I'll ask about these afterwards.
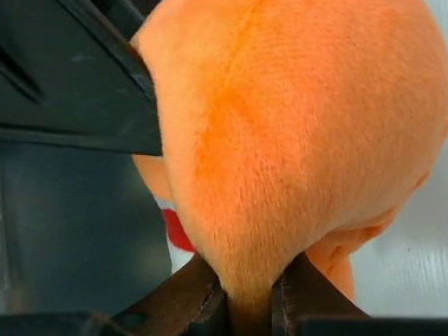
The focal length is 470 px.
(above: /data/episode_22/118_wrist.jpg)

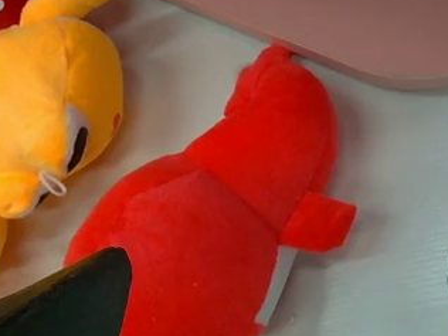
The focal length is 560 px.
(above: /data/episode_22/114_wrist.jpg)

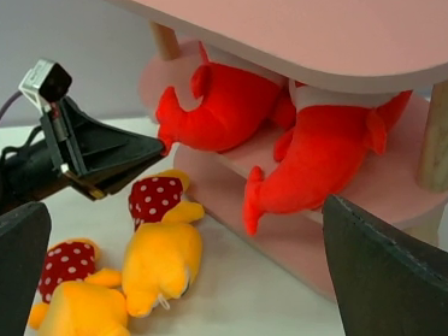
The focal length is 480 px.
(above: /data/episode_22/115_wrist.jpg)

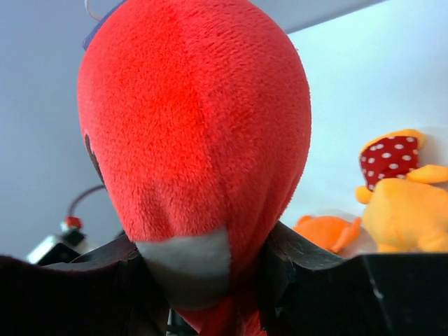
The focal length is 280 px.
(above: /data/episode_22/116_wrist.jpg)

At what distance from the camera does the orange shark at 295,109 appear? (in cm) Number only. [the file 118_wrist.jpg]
9.1
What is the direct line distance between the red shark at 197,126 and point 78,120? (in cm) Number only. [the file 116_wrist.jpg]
76.4
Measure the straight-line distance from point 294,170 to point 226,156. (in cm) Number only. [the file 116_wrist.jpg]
2.5
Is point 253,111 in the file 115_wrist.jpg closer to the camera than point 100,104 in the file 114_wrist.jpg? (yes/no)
No
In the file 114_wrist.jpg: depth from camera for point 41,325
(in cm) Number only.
10.7
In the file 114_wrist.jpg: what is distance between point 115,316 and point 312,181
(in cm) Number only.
16.9
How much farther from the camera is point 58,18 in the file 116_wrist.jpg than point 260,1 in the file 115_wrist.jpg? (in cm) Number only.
30.0
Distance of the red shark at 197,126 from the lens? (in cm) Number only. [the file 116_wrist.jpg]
7.0
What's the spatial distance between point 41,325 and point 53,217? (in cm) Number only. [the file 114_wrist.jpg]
30.8
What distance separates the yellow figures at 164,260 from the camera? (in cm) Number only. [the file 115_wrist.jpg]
55.3
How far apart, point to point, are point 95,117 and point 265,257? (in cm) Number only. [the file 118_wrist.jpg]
5.5
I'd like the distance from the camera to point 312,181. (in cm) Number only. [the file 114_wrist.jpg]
29.2
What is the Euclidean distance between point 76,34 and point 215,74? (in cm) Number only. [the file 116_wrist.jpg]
78.2
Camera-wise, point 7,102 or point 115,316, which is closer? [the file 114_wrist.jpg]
point 115,316
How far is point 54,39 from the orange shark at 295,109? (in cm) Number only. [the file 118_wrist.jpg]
5.9
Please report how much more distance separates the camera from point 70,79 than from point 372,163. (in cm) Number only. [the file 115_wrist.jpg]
8.4
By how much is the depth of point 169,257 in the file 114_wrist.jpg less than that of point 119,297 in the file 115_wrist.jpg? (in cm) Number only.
30.5
